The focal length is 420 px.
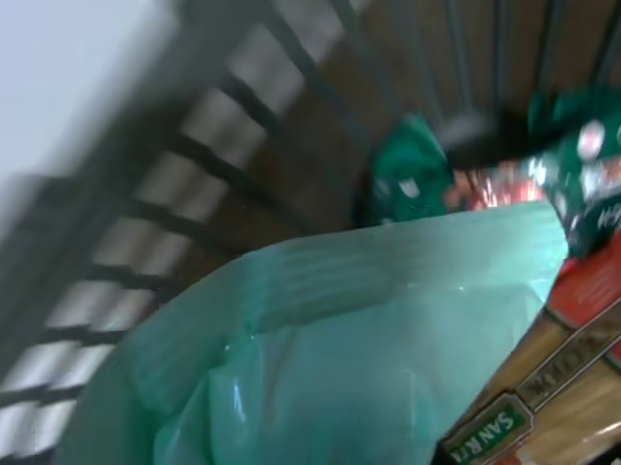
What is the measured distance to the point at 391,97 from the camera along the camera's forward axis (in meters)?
0.303

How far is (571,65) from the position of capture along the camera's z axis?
0.247 metres

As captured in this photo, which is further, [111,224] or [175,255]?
[175,255]

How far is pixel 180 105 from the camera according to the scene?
206 mm

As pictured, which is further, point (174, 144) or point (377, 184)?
point (377, 184)

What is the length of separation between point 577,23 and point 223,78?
0.642ft

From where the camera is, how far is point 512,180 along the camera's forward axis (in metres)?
0.238

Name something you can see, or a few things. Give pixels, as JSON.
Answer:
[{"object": "pale green bag", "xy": [338, 349]}]

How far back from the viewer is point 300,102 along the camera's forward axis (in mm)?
258

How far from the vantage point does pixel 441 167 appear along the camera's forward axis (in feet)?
0.965

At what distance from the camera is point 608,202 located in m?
0.222

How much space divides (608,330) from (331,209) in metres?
0.190

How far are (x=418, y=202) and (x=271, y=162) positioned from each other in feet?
0.335

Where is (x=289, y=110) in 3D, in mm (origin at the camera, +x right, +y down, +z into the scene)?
(-13, -74, 255)

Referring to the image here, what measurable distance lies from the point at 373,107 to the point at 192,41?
5.62 inches

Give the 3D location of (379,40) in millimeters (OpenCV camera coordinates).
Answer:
(45, -125, 270)

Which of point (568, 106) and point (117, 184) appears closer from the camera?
point (117, 184)

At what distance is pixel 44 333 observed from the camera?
20.7 cm
